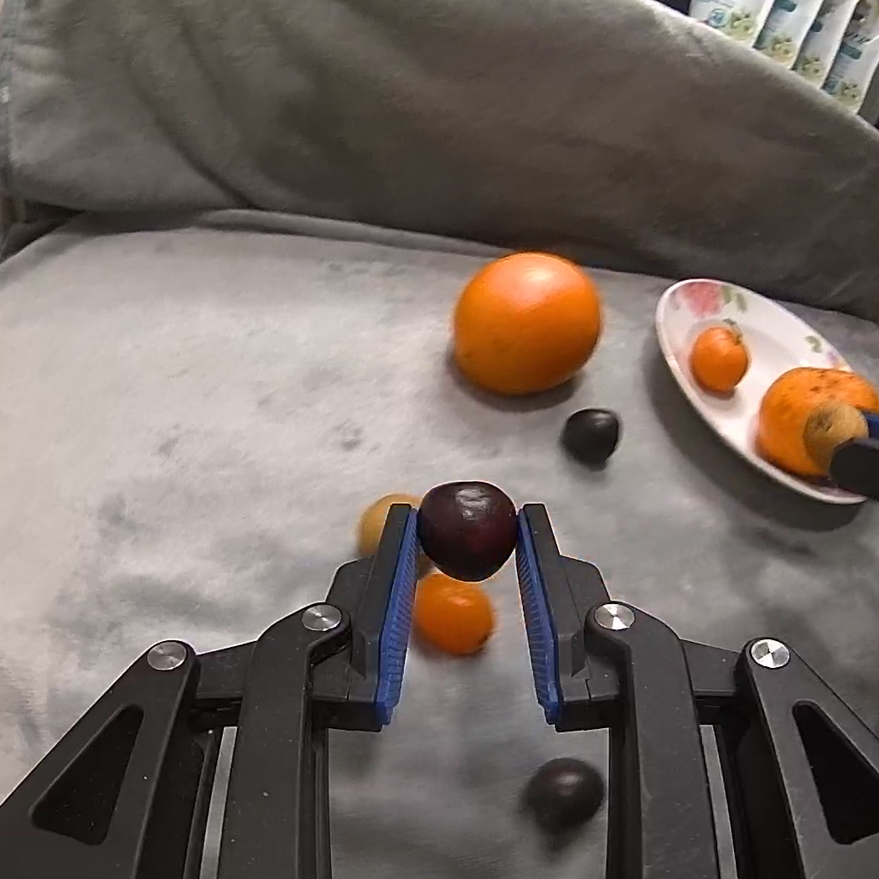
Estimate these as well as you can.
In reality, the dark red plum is one inch wide.
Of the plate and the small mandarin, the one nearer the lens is the small mandarin.
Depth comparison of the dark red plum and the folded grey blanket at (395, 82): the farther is the folded grey blanket.
